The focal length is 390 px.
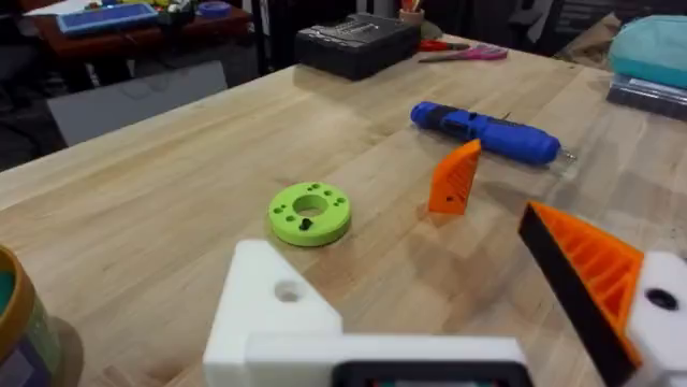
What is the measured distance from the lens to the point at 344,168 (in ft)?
1.685

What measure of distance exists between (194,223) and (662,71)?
758mm

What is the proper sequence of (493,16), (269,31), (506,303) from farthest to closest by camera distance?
(269,31), (493,16), (506,303)

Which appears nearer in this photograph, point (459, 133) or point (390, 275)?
point (390, 275)

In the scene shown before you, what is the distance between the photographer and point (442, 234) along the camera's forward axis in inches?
16.39

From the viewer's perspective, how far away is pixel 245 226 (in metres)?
0.424

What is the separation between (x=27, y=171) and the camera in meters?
0.503

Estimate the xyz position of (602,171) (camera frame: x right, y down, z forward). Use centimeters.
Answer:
(34.6, -3.4, 51.5)

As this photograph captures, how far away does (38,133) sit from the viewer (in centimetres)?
234.9

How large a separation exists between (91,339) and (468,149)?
37.9cm

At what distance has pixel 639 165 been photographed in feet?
1.730

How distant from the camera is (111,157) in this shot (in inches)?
20.87

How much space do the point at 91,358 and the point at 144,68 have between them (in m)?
1.365

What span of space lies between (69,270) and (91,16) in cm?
130.3

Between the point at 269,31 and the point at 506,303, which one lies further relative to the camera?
the point at 269,31

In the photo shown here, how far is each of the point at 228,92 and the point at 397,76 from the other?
1.057 feet

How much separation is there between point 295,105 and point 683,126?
617 mm

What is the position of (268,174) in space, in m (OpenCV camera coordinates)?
(-0.092, -0.029, 0.501)

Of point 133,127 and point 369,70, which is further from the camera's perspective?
point 369,70

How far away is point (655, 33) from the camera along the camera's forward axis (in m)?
0.650

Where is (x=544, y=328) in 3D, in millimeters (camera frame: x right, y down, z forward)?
(172, 110, 330)

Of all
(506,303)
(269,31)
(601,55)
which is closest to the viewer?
(506,303)

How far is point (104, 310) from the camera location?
339mm
